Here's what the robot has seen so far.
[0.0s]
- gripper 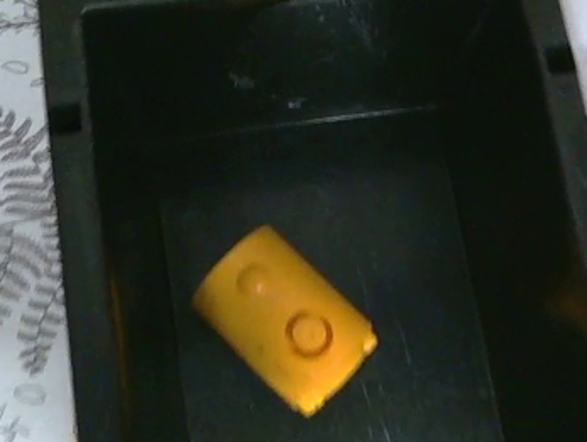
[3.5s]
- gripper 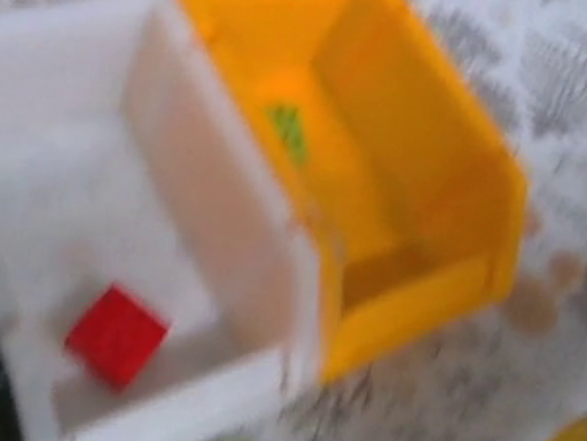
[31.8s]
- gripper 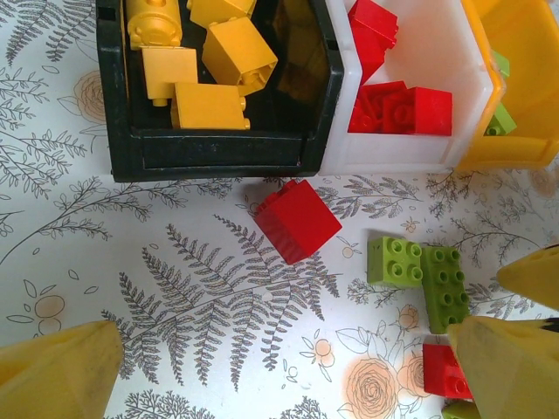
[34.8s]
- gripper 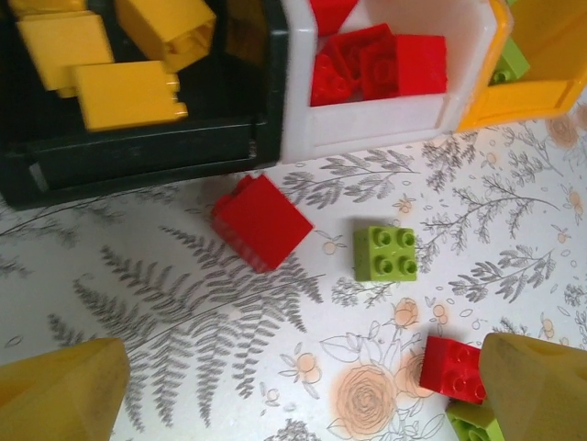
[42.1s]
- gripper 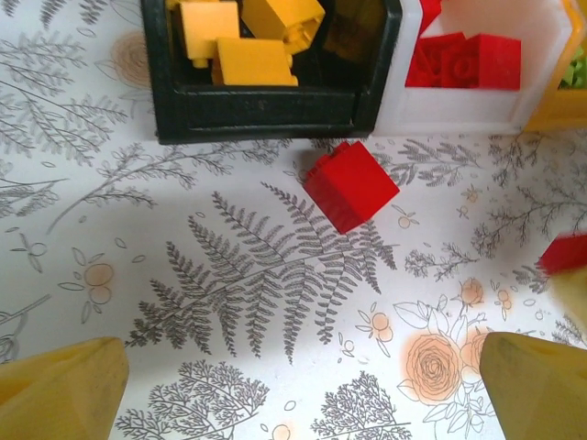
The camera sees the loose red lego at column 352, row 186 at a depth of 195mm.
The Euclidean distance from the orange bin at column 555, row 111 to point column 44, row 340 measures 335mm.
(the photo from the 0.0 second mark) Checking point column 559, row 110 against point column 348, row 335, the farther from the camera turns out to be point column 348, row 335.
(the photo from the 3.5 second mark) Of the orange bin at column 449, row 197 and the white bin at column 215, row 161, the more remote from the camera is the orange bin.
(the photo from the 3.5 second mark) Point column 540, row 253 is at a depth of 446mm.
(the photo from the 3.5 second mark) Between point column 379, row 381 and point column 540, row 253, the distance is 140mm.
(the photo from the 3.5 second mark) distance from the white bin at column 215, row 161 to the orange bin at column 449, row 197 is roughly 131mm
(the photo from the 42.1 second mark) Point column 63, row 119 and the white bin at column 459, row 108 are 229mm apart.
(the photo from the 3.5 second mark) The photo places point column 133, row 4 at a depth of 316mm.
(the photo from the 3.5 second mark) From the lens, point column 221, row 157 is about 303mm away.
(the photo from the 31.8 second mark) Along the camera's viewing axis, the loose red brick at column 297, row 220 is 201mm out.
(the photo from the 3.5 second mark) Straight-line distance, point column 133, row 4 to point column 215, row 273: 121mm.
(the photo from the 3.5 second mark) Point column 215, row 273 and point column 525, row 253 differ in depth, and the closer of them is point column 215, row 273.
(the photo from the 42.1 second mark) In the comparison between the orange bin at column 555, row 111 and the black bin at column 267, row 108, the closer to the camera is the black bin.
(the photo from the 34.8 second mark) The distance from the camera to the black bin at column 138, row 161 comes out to 154mm.
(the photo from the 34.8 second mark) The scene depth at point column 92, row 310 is 170mm.
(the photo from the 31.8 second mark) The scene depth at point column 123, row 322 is 181mm.
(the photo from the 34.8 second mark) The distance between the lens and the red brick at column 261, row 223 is 174mm.
